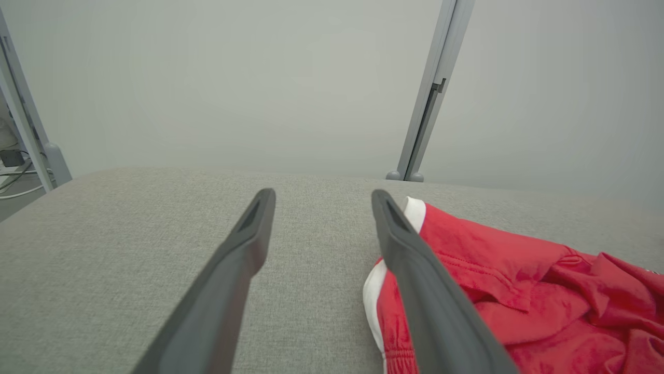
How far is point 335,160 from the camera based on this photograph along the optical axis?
0.719 m

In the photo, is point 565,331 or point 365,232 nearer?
point 565,331

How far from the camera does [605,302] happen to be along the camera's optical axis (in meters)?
0.196

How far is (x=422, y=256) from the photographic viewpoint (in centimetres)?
7.0

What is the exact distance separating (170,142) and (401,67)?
2.072 feet

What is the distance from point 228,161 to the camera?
71.4 cm

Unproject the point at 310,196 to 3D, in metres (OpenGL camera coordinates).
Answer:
(-0.028, -0.024, -0.357)

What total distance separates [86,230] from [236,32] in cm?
48.6

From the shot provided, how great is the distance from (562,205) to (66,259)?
2.188 feet

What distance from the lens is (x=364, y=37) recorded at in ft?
1.855

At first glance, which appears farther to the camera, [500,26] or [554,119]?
[554,119]

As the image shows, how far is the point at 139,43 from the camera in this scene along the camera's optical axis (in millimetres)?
562

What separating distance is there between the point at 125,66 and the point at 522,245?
2.701 feet

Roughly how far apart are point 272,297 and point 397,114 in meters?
0.563

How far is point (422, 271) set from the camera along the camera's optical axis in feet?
0.219

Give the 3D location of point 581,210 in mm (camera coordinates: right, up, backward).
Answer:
(419, -53, -407)

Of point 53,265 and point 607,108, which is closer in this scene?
point 53,265

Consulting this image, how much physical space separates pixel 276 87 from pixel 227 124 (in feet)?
0.542

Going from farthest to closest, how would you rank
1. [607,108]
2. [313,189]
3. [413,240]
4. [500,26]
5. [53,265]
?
[607,108], [500,26], [313,189], [53,265], [413,240]

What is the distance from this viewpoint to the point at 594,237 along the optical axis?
33.0 cm

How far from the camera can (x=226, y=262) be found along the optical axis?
0.071m

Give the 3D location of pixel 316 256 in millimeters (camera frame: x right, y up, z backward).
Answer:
(-14, -77, -252)

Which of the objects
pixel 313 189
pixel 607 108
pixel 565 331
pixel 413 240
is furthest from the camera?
pixel 607 108
